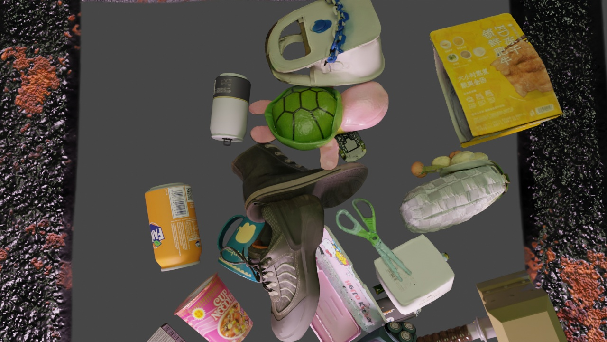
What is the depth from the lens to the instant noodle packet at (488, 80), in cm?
78.9
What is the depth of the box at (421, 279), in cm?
74.6
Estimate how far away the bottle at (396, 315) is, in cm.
75.9
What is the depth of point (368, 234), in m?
0.733
